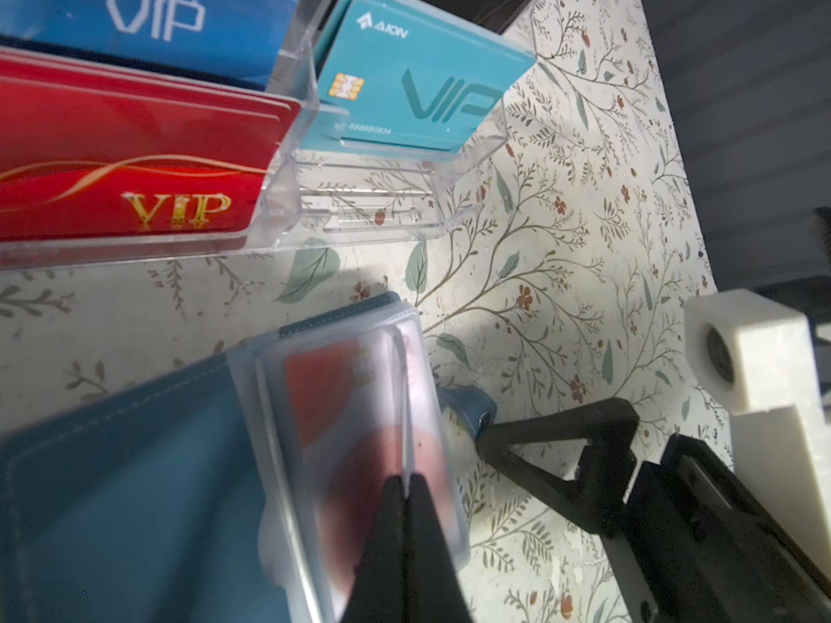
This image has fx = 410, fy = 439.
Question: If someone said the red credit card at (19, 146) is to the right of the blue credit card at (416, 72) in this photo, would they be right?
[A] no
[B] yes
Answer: A

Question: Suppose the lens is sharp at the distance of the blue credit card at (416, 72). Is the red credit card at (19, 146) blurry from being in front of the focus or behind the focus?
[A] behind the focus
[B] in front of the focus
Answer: B

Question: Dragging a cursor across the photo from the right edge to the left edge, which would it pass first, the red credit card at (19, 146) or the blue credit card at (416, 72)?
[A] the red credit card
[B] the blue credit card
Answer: B

